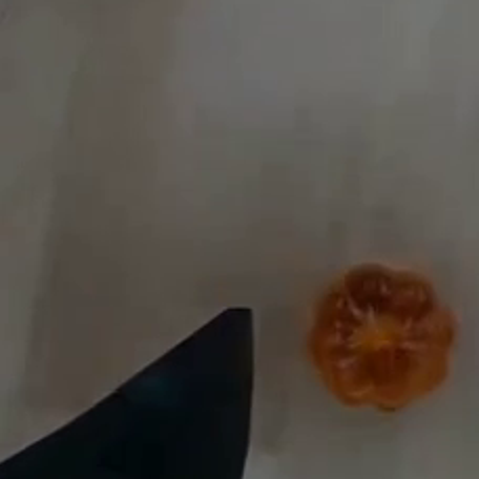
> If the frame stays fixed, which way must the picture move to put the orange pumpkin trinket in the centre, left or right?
left
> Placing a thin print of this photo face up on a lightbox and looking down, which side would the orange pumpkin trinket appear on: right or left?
right
